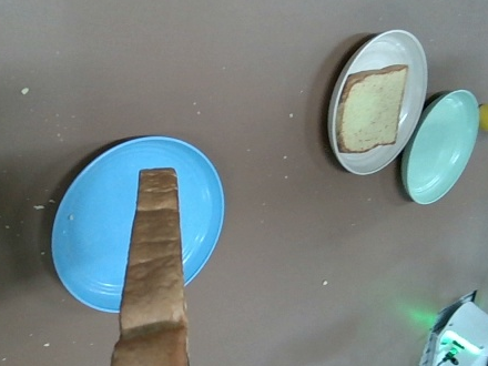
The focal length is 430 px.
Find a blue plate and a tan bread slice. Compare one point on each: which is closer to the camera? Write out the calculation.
Blue plate: at (98, 207), depth: about 43.1 cm
Tan bread slice: at (372, 97), depth: about 57.7 cm
Compare the depths: 43.1 < 57.7
Closer to the camera: blue plate
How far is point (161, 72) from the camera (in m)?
0.423
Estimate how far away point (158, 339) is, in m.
0.117
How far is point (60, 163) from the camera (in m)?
0.400
